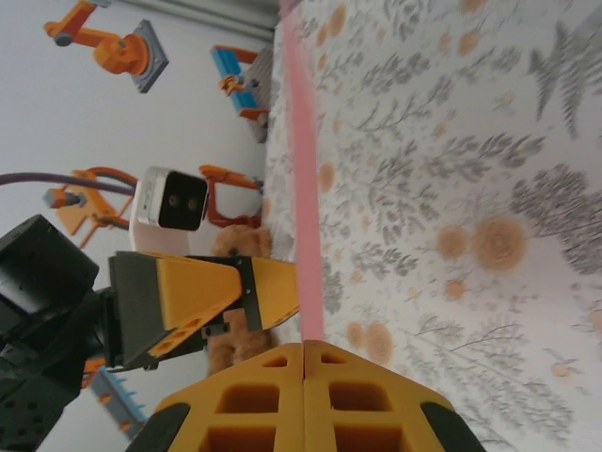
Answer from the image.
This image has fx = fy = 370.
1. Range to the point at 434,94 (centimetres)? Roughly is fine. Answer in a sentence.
The z-distance from the camera to the point at 434,94 is 33 centimetres.
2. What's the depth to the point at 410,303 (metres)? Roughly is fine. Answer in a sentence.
From where the picture was taken, the point at 410,303 is about 0.35 metres away.
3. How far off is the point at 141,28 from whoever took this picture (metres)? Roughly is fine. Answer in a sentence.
From where the picture was taken, the point at 141,28 is about 0.65 metres away.
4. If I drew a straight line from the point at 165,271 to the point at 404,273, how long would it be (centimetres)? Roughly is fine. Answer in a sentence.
The actual distance between the point at 165,271 and the point at 404,273 is close to 24 centimetres.
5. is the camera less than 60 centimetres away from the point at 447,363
Yep.
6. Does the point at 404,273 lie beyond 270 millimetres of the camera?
Yep.
